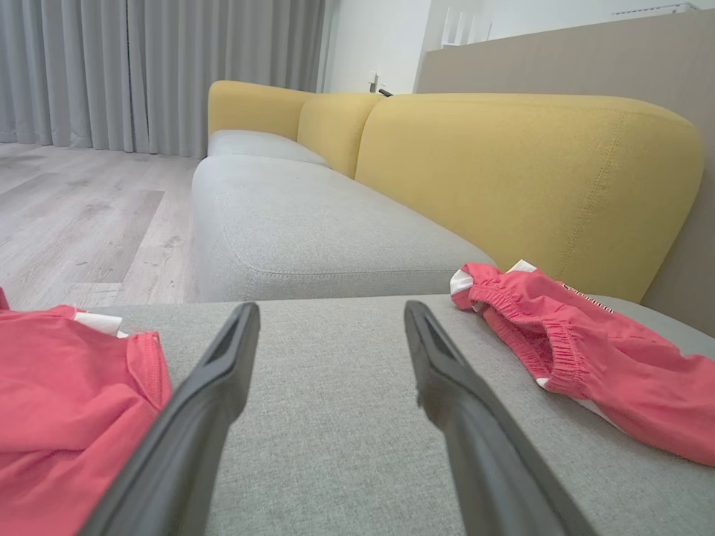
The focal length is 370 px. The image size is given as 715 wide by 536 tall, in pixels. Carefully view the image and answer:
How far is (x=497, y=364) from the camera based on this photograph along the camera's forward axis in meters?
0.324

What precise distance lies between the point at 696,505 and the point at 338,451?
0.743 feet

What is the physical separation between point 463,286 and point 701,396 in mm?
216

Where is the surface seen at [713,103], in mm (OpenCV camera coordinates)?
(706, -326, 748)

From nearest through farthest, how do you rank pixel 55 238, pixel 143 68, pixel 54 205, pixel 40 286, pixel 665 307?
1. pixel 665 307
2. pixel 40 286
3. pixel 55 238
4. pixel 54 205
5. pixel 143 68

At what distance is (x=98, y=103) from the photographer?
279.8 cm

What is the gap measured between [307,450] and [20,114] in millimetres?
3777

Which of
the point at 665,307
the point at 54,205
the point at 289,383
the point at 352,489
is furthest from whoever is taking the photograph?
the point at 54,205

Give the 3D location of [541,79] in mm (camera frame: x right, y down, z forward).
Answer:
(549, -566, 1140)

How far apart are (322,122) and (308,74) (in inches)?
62.52

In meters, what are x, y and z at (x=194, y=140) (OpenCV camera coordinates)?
(-1.456, -1.146, 3.185)

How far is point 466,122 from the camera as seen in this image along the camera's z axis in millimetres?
974

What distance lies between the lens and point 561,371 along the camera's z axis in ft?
0.868

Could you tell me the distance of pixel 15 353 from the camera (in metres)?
0.169

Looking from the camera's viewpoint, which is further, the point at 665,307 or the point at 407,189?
the point at 407,189

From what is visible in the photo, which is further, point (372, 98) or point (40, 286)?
point (372, 98)

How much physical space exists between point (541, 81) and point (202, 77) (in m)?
2.845

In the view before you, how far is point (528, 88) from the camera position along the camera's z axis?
1.184 m

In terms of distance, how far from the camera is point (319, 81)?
3.270 meters

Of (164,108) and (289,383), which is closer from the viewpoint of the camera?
(289,383)

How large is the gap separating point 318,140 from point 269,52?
162.4cm

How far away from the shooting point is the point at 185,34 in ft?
9.379

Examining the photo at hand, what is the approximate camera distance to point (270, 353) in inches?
11.24
